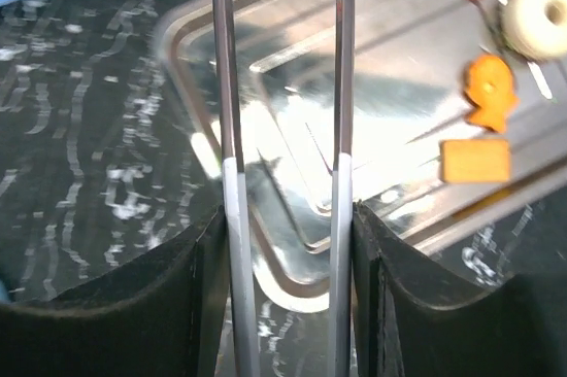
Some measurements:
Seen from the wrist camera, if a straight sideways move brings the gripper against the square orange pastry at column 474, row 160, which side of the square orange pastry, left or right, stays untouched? right
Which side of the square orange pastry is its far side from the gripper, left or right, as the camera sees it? right
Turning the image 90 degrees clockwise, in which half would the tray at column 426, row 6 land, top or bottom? bottom
